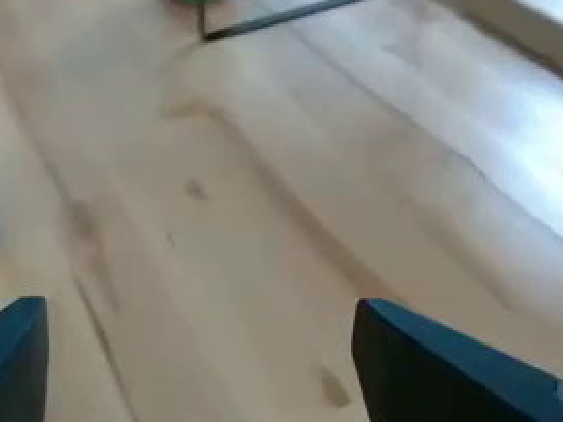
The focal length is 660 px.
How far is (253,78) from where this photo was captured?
18.28 inches

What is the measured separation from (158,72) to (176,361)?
0.246m

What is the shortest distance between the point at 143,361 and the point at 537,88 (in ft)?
1.027

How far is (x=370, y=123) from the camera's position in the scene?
1.406ft

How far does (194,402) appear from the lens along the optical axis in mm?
281

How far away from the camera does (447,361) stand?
0.086 meters

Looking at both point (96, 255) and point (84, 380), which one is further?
point (96, 255)

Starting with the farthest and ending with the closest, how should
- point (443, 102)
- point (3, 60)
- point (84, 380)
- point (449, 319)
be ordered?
point (3, 60) > point (443, 102) > point (449, 319) > point (84, 380)

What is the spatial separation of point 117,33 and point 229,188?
8.16 inches

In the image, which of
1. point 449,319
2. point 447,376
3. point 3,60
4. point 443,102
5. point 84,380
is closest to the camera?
point 447,376

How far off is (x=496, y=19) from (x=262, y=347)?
0.162 m

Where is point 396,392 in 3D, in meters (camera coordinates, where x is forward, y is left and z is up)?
(0.097, -0.016, -0.025)

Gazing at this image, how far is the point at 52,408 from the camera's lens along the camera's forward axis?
0.895ft

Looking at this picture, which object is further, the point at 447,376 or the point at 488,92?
the point at 488,92

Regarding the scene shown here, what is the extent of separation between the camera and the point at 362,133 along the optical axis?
0.421 m

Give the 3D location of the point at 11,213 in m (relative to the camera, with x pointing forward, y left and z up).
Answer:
(0.359, 0.154, -0.001)

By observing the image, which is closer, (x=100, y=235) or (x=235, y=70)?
(x=100, y=235)

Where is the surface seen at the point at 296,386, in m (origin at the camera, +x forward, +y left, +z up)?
(0.290, -0.005, -0.075)

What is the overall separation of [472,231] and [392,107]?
11.4 centimetres

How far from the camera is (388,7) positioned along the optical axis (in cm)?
54.2

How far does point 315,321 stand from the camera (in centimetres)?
31.5

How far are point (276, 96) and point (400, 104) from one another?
7.9 cm

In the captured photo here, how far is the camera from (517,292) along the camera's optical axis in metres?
0.334
